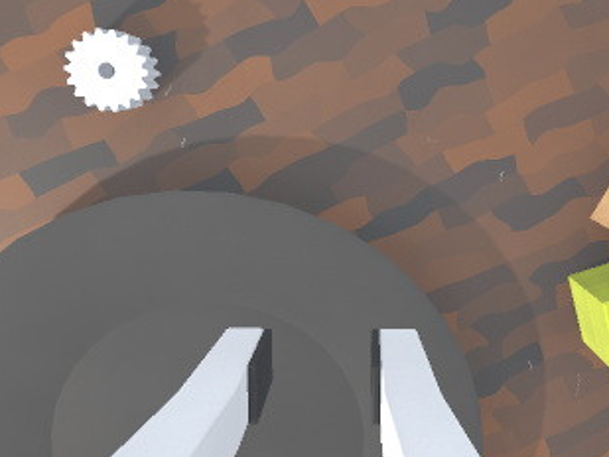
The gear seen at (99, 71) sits 19.6 cm from the camera.
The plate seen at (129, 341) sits 23.2 cm from the camera.
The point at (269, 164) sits 21.5 cm from the camera.
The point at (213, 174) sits 21.7 cm from the camera.
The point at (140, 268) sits 21.6 cm from the camera.
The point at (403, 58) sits 20.2 cm from the camera.
